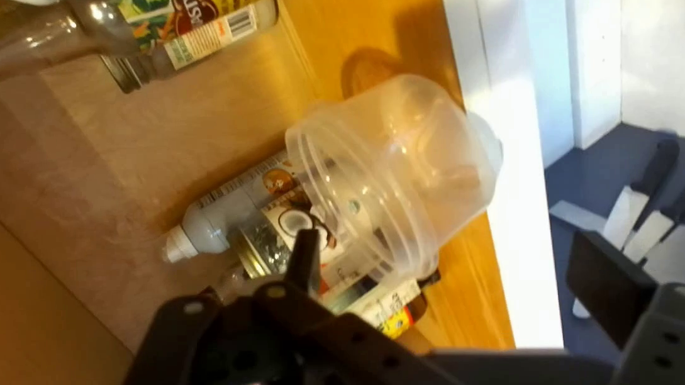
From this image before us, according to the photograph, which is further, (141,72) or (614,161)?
(614,161)

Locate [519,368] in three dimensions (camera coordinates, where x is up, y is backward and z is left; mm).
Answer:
(-34, -90, -34)

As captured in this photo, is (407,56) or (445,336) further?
(445,336)

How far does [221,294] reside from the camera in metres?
0.463

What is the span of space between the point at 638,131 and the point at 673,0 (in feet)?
0.741

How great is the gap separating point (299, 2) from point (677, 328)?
32.0cm

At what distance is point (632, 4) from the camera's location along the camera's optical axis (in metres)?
0.697

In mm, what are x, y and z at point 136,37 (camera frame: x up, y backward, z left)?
(91, -273, 121)

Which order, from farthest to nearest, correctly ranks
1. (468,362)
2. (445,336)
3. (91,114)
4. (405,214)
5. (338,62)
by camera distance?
(445,336) > (91,114) > (338,62) > (405,214) > (468,362)

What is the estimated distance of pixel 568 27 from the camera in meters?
0.682

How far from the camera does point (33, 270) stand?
40.6cm

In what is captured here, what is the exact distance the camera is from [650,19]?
0.688 m

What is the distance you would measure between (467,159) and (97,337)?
1.315ft

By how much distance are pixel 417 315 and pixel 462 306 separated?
0.313 ft

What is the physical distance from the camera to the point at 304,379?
0.099m

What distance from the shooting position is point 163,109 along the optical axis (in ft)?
1.411

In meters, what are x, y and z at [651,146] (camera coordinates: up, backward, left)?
(0.075, -0.748, -0.507)

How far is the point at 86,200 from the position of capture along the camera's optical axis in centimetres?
42.8

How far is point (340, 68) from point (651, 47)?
0.619 meters

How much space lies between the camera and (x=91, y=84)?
0.395 meters

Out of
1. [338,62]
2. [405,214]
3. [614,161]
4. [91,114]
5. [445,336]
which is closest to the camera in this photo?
[405,214]

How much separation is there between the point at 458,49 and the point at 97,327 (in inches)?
17.19

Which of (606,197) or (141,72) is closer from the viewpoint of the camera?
(141,72)
